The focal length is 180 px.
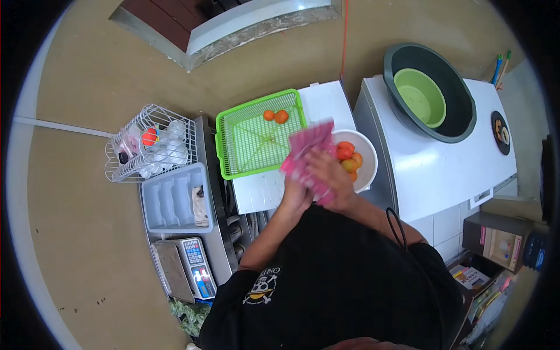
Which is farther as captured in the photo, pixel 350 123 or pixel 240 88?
pixel 240 88

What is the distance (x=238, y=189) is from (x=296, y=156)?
46.4cm

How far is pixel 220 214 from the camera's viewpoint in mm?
770

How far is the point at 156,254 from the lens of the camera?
707 millimetres

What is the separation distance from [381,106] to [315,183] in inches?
18.75

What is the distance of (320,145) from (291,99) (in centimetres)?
40.2

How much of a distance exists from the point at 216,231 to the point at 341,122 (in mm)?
676

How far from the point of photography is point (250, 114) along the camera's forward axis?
70.3 centimetres

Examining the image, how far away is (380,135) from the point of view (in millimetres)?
587

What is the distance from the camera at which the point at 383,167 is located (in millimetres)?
644

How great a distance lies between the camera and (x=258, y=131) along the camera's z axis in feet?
2.277

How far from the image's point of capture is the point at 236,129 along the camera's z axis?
720 mm

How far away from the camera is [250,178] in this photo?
0.700 m

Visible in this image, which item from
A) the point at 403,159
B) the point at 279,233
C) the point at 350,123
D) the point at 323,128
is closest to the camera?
the point at 323,128

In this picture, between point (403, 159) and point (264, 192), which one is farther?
point (264, 192)

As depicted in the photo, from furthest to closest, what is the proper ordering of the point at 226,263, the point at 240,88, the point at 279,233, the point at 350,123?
1. the point at 226,263
2. the point at 240,88
3. the point at 350,123
4. the point at 279,233

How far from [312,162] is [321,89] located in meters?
0.477

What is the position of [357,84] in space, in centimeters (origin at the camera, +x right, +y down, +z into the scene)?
(36.3, -45.0, 68.5)

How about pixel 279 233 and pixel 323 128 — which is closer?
pixel 323 128

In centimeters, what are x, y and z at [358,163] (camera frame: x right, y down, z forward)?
(25.9, -5.8, 54.7)

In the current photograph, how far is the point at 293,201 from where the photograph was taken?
0.357 m

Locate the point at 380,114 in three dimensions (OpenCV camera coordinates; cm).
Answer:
(36.7, -24.0, 54.2)

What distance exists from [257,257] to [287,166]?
0.734 ft
